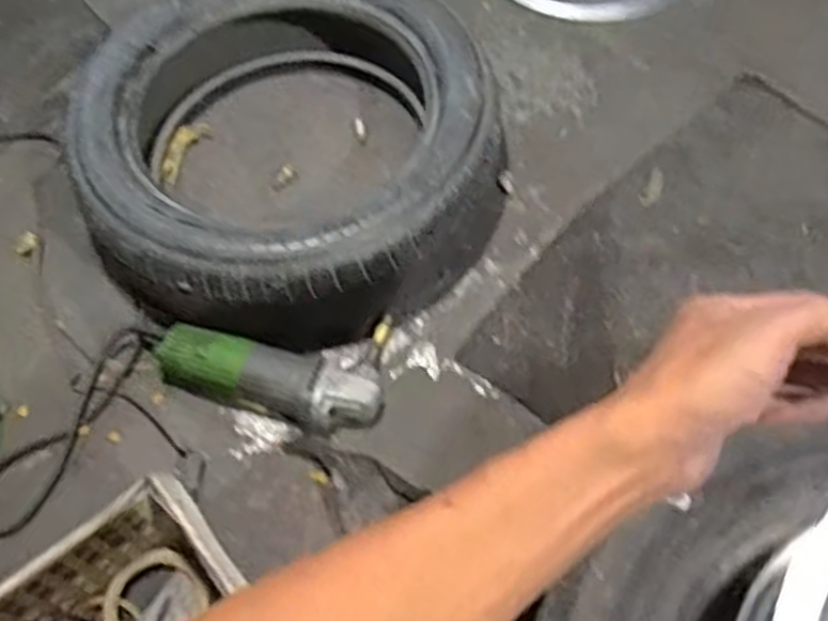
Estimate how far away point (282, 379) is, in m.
0.797
